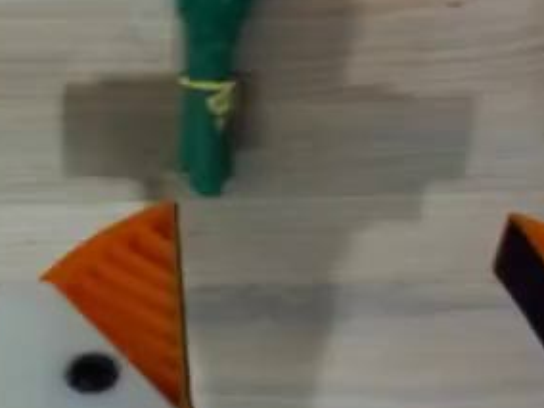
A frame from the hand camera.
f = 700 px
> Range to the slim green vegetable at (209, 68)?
~28.6 cm
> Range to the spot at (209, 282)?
~34.2 cm
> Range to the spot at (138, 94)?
~30.4 cm
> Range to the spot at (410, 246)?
~35.3 cm
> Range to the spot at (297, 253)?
~34.4 cm
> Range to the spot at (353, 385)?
~37.7 cm
